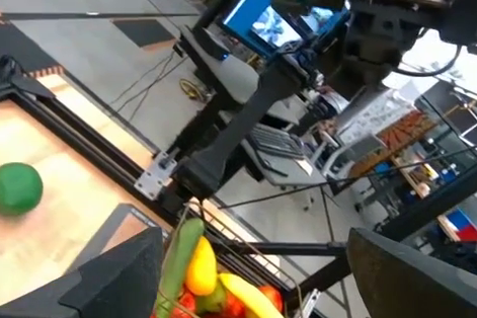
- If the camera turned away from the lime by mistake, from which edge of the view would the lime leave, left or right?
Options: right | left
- left
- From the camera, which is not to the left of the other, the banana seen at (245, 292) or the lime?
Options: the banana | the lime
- the banana
